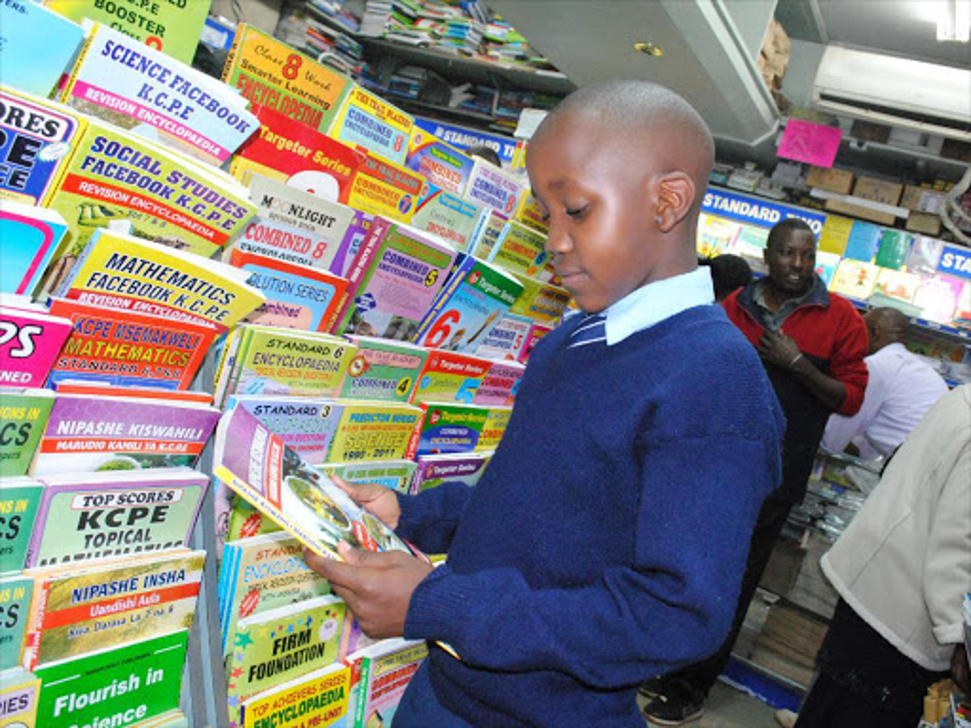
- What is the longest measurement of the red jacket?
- 2.0 feet
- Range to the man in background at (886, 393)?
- 11.1 feet
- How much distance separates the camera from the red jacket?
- 9.4 feet
